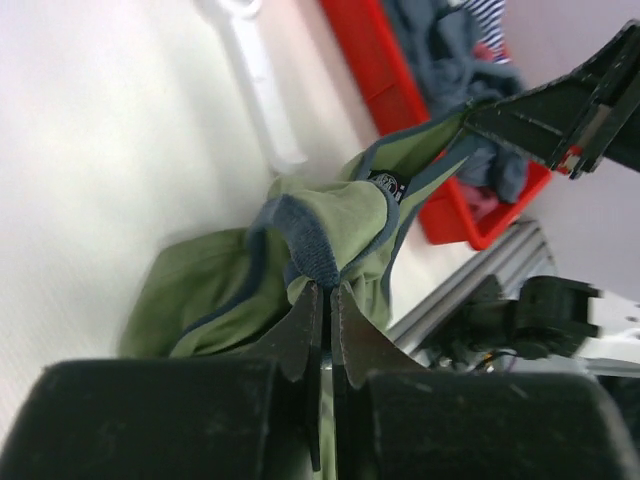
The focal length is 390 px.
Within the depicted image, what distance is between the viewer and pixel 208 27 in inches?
14.58

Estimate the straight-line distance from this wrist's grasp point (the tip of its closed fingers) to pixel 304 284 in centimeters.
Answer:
1.1

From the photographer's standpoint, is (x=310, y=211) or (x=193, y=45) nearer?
(x=310, y=211)

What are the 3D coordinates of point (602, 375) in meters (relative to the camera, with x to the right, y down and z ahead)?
(0.537, 0.261, 0.747)

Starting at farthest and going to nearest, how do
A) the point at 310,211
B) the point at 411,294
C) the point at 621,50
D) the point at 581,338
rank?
the point at 411,294 > the point at 581,338 > the point at 621,50 > the point at 310,211

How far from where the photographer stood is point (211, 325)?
273mm

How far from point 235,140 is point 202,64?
75 millimetres

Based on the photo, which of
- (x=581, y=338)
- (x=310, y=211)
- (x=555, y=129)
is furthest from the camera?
(x=581, y=338)

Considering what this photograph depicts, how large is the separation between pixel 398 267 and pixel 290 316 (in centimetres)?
38.2

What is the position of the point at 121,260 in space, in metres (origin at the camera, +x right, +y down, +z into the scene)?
(-0.152, 0.015, 0.289)

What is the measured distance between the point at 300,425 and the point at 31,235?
28.0 cm

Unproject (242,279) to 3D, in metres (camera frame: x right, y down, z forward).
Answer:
(-0.065, 0.030, 0.307)

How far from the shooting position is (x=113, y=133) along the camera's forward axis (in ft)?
0.989

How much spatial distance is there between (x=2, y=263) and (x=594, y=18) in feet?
2.486

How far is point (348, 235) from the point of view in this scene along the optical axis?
0.483 feet

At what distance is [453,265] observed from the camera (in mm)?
545

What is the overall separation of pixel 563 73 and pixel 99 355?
72.3 cm

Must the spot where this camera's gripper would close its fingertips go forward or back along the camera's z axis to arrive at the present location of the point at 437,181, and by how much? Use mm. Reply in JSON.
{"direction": "forward", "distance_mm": 152}

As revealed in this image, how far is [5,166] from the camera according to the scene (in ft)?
0.840

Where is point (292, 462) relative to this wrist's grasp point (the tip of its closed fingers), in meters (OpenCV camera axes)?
(-0.006, 0.014, -0.091)

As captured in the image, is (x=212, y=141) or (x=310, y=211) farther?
(x=212, y=141)

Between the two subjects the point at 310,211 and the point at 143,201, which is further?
the point at 143,201

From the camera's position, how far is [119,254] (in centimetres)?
28.9

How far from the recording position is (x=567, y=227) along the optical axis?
27.40 inches

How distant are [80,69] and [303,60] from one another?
0.751ft

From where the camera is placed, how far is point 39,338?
0.822 ft

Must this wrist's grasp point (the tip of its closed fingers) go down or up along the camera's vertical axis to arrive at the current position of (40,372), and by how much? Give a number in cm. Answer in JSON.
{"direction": "down", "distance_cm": 6.6}
